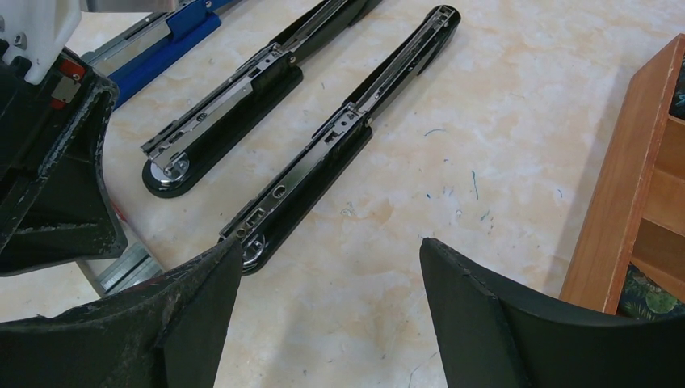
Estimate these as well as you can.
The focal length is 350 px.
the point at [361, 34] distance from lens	33 centimetres
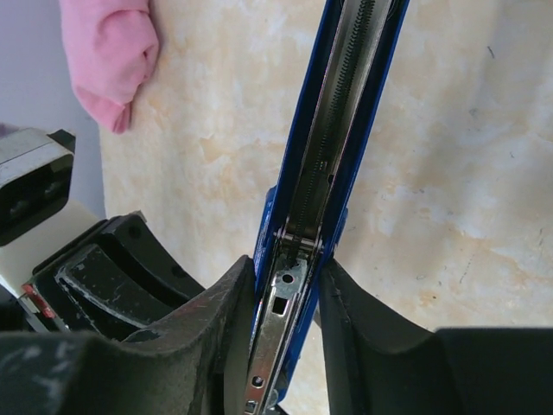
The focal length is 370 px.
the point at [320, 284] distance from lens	13 centimetres
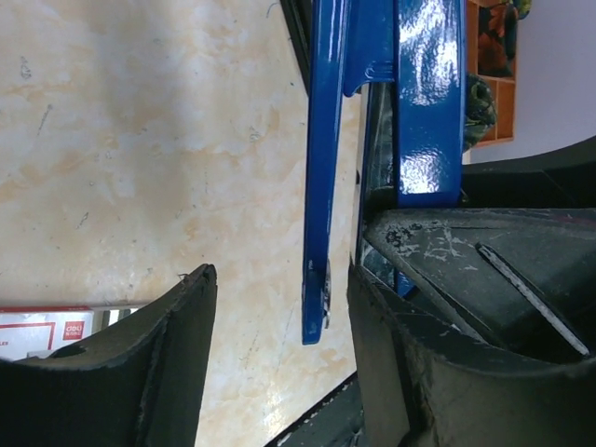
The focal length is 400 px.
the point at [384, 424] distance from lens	9 centimetres
